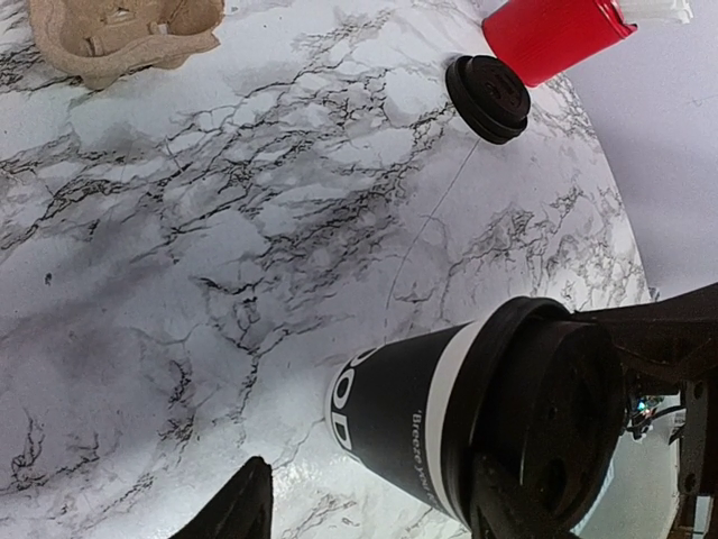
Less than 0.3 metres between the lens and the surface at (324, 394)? Yep.
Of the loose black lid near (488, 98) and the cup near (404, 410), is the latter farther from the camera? Nope.
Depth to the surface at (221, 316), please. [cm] 17.0 centimetres.
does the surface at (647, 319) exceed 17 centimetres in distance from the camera Nope.
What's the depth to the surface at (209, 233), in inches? 6.8 inches.
